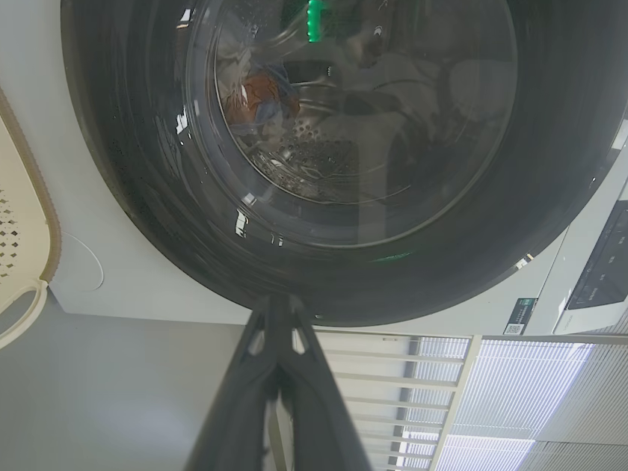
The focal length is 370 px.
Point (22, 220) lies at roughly 378 millimetres from the camera.
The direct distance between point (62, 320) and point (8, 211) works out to 255 millimetres.
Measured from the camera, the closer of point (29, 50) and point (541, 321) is point (29, 50).
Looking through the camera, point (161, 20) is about 285 millimetres away.
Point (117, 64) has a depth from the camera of 295 millimetres.
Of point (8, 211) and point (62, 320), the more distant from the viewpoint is point (62, 320).
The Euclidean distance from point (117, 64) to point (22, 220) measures 221 millimetres.
